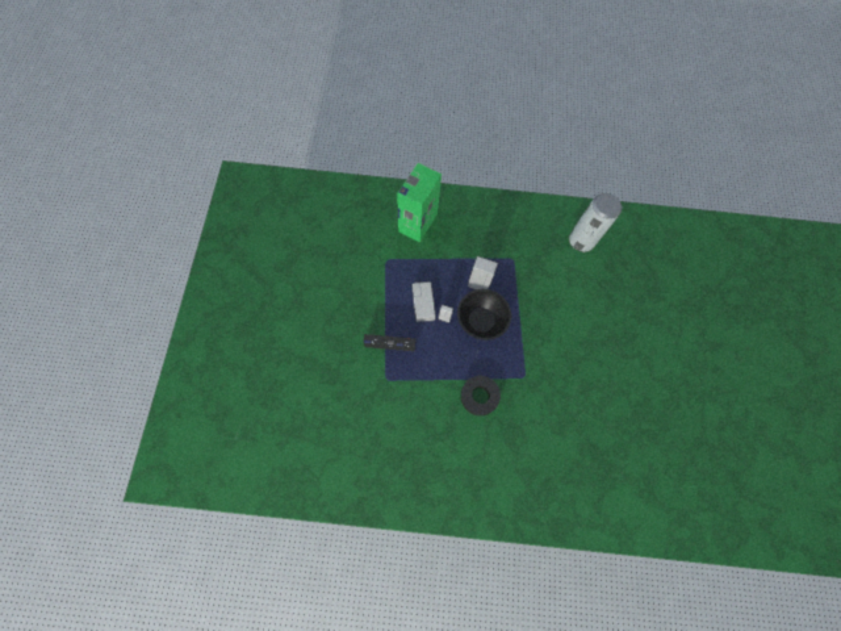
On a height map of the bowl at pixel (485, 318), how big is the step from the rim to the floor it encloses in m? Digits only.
0.030
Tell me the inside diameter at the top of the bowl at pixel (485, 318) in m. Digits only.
0.092
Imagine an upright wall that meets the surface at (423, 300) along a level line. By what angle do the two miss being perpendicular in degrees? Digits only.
0
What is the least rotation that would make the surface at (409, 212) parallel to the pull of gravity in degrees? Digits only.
0
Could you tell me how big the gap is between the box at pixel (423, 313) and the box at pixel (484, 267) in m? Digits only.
0.073
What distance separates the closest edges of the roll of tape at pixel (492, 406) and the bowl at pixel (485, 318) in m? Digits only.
0.064
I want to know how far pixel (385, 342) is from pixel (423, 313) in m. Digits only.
0.092
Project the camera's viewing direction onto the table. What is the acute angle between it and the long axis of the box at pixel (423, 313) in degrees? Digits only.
12
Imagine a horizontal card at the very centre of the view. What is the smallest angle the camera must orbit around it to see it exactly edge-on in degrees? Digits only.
70
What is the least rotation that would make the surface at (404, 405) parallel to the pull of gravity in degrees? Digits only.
90
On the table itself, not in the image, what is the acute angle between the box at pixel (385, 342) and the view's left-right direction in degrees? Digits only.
5
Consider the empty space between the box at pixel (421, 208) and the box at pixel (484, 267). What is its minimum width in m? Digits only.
0.126
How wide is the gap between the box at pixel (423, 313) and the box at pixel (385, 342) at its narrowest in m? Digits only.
0.043
